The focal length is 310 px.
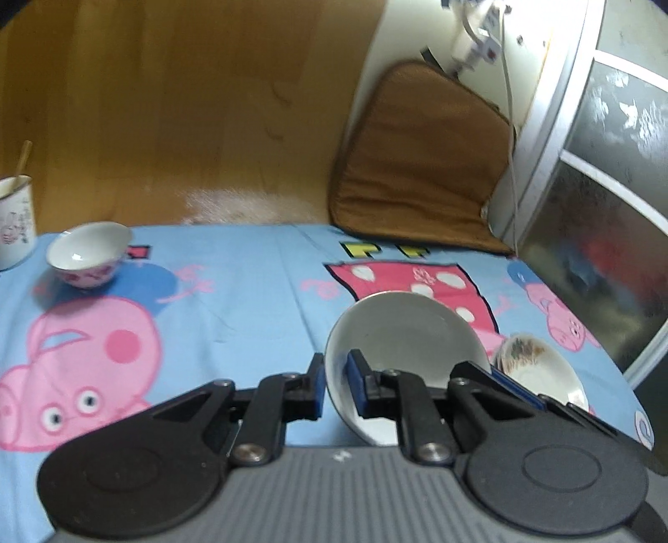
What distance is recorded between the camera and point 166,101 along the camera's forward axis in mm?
299

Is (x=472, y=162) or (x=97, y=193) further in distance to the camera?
(x=472, y=162)

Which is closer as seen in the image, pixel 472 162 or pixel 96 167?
pixel 96 167

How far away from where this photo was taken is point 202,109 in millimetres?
330

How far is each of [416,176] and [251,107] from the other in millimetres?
299

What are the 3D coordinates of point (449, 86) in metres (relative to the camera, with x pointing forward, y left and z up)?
(0.412, -0.176, 0.327)

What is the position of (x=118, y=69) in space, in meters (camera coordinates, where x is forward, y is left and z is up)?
(0.237, 0.279, 0.271)

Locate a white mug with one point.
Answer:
[14,221]

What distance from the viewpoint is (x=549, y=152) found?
0.54 m

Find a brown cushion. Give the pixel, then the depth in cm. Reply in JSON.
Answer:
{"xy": [421, 175], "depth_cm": 51.3}

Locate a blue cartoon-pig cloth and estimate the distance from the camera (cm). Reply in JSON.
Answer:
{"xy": [250, 300], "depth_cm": 27.4}

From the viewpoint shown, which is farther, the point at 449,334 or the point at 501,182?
the point at 501,182

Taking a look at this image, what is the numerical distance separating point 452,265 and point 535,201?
14.62 inches

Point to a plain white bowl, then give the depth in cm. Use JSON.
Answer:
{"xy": [401, 334], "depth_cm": 17.1}

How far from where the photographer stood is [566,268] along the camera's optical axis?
56.3cm

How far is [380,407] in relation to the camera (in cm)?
9.8

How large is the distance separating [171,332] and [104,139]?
30.0cm

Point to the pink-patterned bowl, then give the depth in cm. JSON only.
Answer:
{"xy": [87, 259], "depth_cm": 23.2}

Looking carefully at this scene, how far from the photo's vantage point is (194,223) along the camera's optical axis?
0.38 m

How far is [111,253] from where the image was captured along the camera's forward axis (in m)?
0.24

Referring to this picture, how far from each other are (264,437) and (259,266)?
0.27 m

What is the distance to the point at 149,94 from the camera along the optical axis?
282 millimetres
